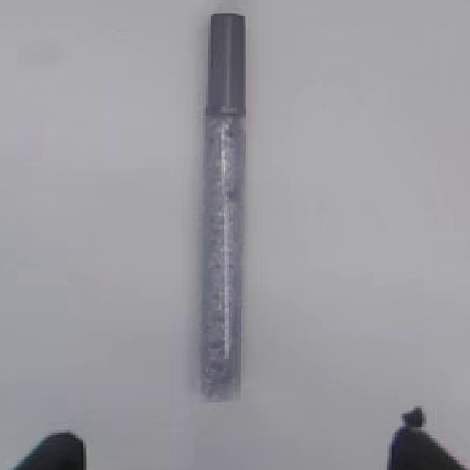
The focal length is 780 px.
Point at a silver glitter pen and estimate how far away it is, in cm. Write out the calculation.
Position in the image: (226, 81)
Edges: (220, 399), (227, 13)
Size in the image = √((227 − 220)² + (399 − 13)²) = 386 px
Actual size ≈ 12.9 cm
Distance = focal length × actual size / size in the image = 780 × 12.9 / 386 = 26.1 cm
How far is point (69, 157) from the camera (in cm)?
26.4
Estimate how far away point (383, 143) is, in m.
0.273
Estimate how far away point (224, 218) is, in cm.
26.1
